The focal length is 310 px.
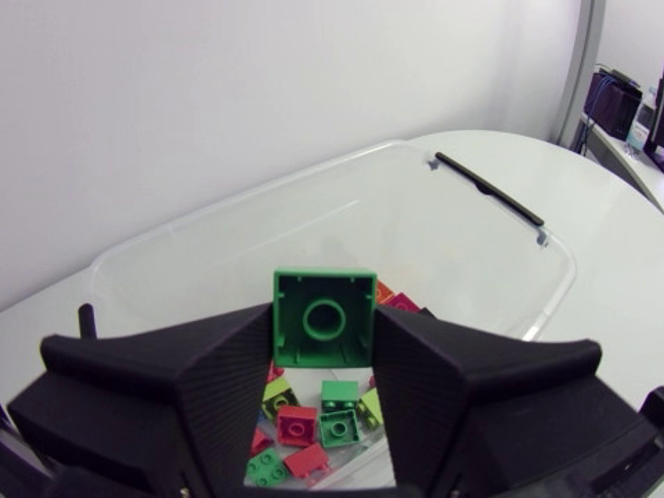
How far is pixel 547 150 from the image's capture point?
64.8 cm

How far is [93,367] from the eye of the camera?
36 millimetres

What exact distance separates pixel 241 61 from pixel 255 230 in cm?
28.5

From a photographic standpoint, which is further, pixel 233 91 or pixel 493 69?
pixel 493 69

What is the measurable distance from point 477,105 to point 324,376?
0.798m

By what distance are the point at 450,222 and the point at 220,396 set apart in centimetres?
23.6

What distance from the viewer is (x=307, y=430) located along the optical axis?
0.742ft

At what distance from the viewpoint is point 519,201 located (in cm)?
49.4

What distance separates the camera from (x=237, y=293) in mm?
243

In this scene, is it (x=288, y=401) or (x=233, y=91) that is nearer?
(x=288, y=401)

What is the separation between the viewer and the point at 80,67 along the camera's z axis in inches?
9.14

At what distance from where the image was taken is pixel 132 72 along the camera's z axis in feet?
0.922

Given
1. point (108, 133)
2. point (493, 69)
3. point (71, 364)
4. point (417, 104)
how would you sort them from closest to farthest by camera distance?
point (71, 364) < point (108, 133) < point (417, 104) < point (493, 69)

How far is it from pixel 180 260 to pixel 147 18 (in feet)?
1.001

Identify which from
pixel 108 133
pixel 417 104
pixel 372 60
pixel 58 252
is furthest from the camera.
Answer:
pixel 417 104

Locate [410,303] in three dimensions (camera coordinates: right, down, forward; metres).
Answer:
(0.083, 0.059, 0.324)

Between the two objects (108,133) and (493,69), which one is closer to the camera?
(108,133)

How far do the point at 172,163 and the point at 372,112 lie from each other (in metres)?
0.375

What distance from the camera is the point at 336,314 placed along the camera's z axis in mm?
103

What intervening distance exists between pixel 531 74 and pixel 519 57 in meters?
0.157

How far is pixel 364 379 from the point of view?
29.1 cm

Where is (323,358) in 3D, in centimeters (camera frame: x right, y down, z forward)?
(-0.3, 3.7, 10.0)

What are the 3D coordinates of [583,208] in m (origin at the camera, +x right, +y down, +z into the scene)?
(0.515, -0.071, 0.486)
